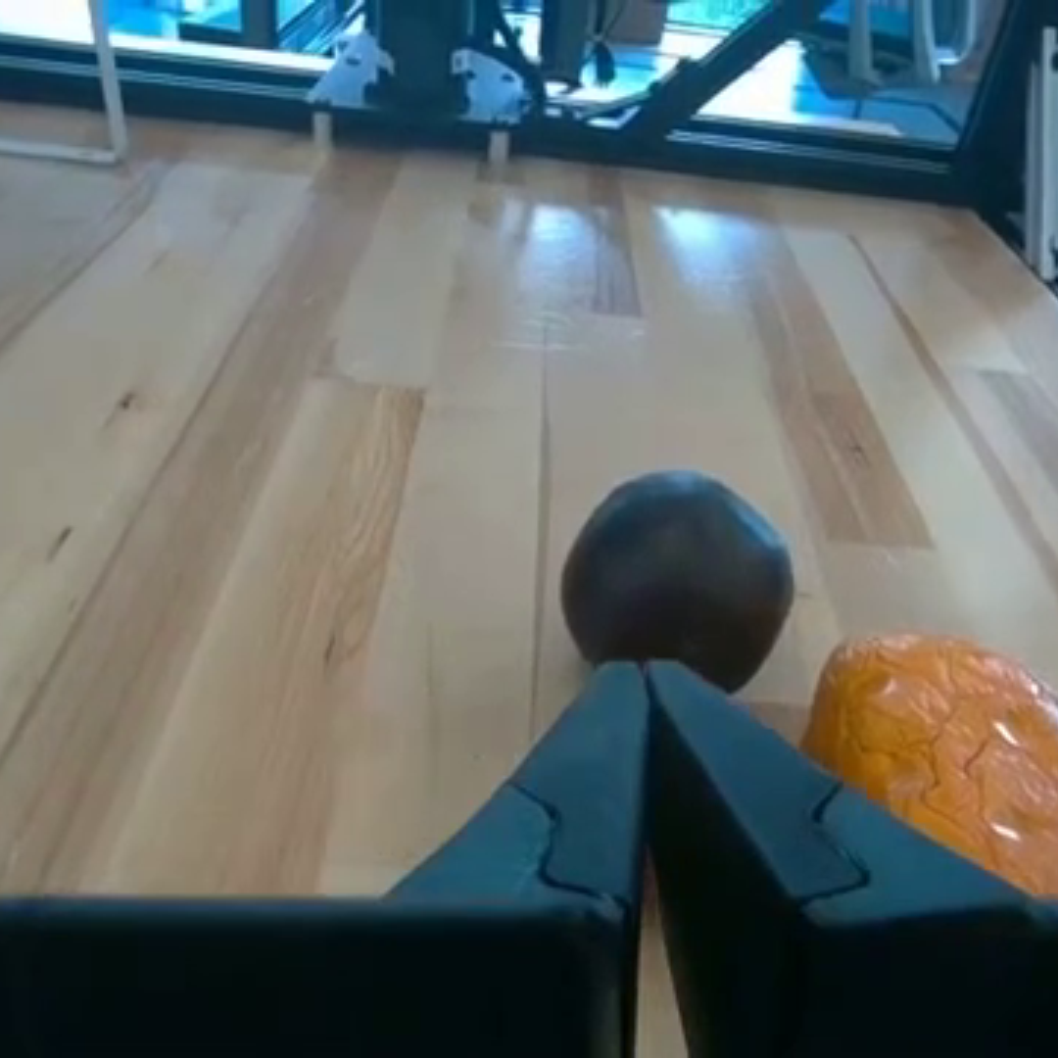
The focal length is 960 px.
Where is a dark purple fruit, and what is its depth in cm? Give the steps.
Position in the image: (674, 574)
Edges: (572, 552), (791, 597)
Apparent size = √((791 - 572)² + (597 - 552)²) = 224 px
Real size ≈ 5.4 cm
Depth = focal length × real size / apparent size = 960 × 5.4 / 224 = 23.1 cm
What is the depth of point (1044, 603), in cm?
30.0
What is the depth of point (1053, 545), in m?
0.325
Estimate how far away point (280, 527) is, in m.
0.287
